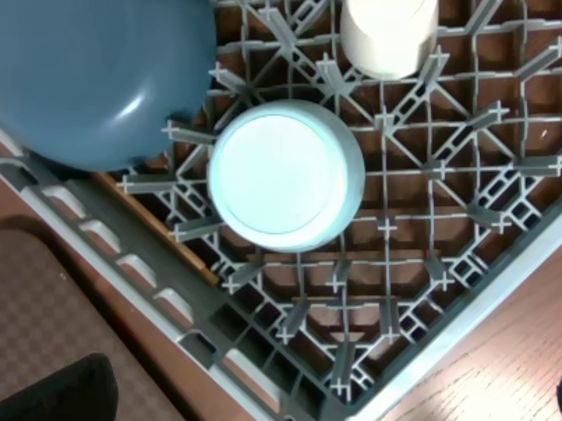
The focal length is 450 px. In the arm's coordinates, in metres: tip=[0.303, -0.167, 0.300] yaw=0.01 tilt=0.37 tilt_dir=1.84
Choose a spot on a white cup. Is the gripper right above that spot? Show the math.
White cup: pixel (388, 13)
Going straight down, the gripper lands at: (366, 241)
Gap right in the picture ≈ 0.015 m
Gap up in the picture ≈ 0.154 m
Picture right, in the arm's axes = (cos(yaw), sin(yaw)) = (cos(0.01), sin(0.01)) = (1.000, 0.010)
Picture up, in the arm's axes = (-sin(yaw), cos(yaw)) = (-0.010, 1.000)
Move = gap right * picture right + gap up * picture up = 0.015 * (1.000, 0.010) + 0.154 * (-0.010, 1.000) = (0.013, 0.154) m
Goal = tip + move = (0.303, -0.167) + (0.013, 0.154) = (0.316, -0.013) m
Distance to move = sqrt(0.013^2 + 0.154^2) = 0.155 m
Lined up (within 0.02 m)? 0.155 >= 0.02, so no
